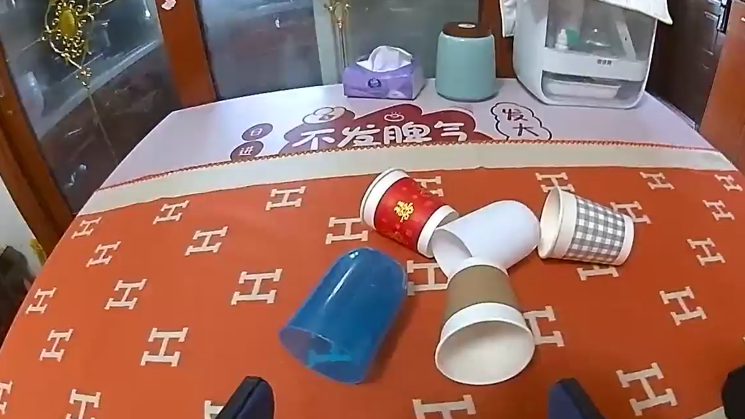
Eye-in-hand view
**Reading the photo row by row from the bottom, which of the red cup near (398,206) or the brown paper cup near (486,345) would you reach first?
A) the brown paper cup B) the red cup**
A

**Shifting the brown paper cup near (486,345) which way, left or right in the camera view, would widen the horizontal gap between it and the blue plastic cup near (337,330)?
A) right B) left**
A

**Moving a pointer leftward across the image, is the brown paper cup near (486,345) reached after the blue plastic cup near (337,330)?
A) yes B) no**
B

